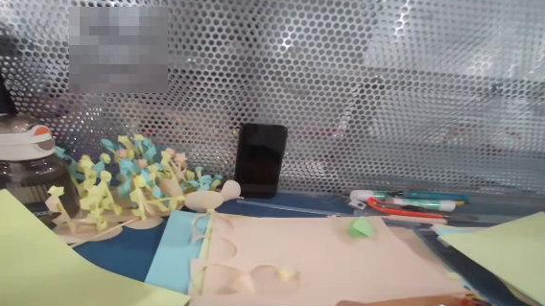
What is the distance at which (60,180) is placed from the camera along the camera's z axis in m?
0.366

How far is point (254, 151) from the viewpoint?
47.48 inches

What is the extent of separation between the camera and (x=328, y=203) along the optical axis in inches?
21.46

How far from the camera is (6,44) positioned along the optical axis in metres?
0.431

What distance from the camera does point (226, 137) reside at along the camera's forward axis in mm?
518

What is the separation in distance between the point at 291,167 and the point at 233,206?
13.5 centimetres

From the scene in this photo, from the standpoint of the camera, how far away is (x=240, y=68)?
0.489 m

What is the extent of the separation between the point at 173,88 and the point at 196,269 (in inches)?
13.95

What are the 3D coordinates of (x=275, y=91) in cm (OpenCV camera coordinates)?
(-0.1, -11.4, 50.8)

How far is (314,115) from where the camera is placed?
531 millimetres

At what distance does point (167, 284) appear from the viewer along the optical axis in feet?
0.879

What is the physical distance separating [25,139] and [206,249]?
26.3 centimetres

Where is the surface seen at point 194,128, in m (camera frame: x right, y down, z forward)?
(-0.130, -0.050, 0.509)

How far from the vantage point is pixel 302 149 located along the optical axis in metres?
0.543

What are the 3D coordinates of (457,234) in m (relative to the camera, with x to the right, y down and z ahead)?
(0.262, 0.155, 0.443)

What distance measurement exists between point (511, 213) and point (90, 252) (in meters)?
0.714

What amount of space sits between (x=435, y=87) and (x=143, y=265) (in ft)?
1.752

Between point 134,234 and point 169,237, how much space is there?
0.053m
